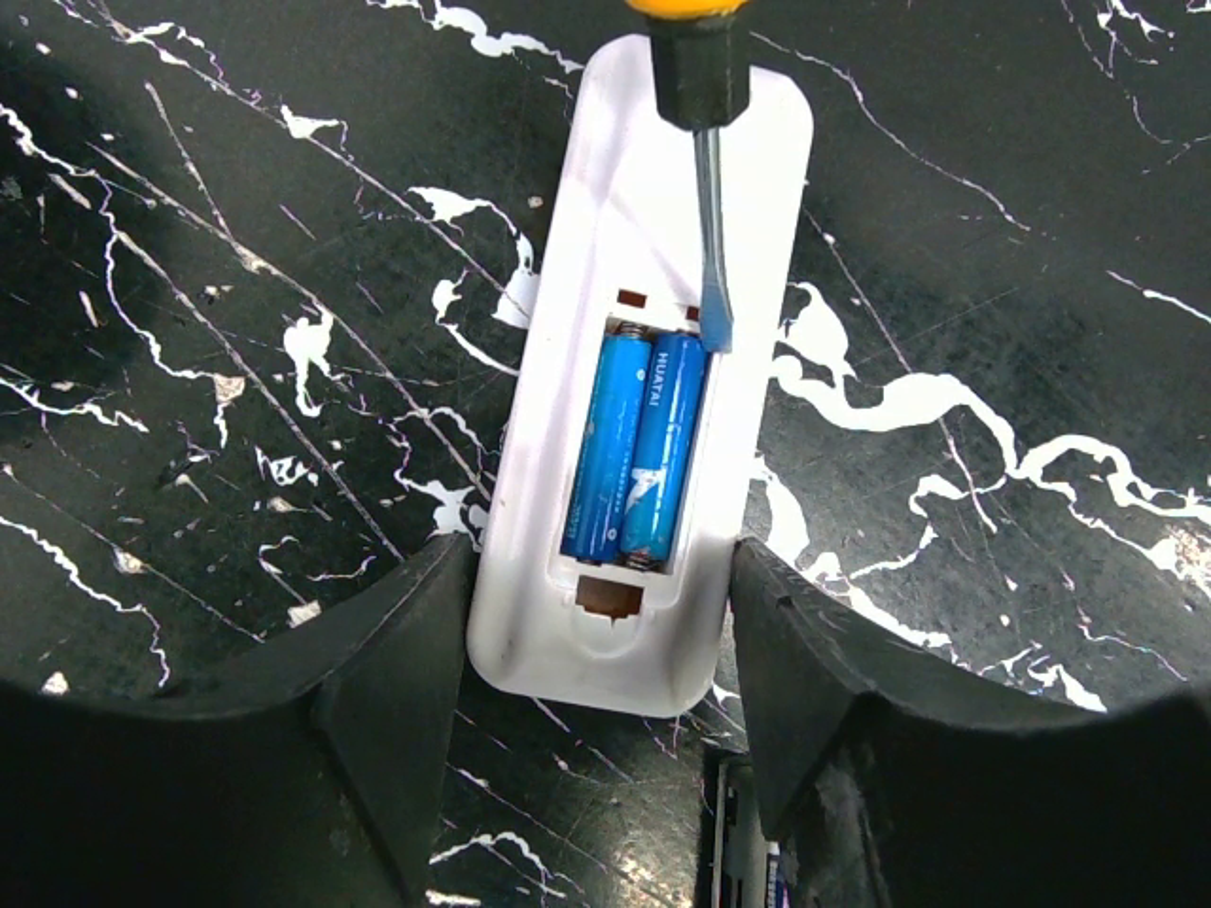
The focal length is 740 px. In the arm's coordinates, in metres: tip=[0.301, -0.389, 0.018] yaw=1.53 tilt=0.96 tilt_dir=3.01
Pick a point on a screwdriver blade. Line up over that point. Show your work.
Screwdriver blade: pixel (708, 227)
Spot straight below the gripper: (598, 556)
Gap right in the image ≈ 0.014 m
Gap up in the image ≈ 0.055 m
Image right, in the arm's axes = (cos(yaw), sin(yaw)) = (cos(1.53), sin(1.53)) = (0.041, 0.999)
Image up, in the arm's axes = (-sin(yaw), cos(yaw)) = (-0.999, 0.041)
Move = gap right × image right + gap up × image up = 0.014 × (0.041, 0.999) + 0.055 × (-0.999, 0.041) = (-0.054, 0.016) m
New position = tip + move = (0.301, -0.389) + (-0.054, 0.016) = (0.247, -0.373) m
Distance to move = √((-0.054)² + 0.016²) = 0.056 m
Already lined up (within 0.02 m)? 0.056 ≥ 0.02, so no
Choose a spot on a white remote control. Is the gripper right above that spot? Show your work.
White remote control: pixel (610, 647)
Spot straight below the gripper: (598, 556)
Gap right in the image ≈ 0.002 m
Gap up in the image ≈ -0.016 m
Image right, in the arm's axes = (cos(yaw), sin(yaw)) = (cos(1.53), sin(1.53)) = (0.041, 0.999)
Image up, in the arm's axes = (-sin(yaw), cos(yaw)) = (-0.999, 0.041)
Move = gap right × image right + gap up × image up = 0.002 × (0.041, 0.999) + (-0.016) × (-0.999, 0.041) = (0.016, 0.001) m
New position = tip + move = (0.301, -0.389) + (0.016, 0.001) = (0.317, -0.388) m
Distance to move = √(0.016² + 0.001²) = 0.016 m
Lined up (within 0.02 m)? 0.016 < 0.02, so yes
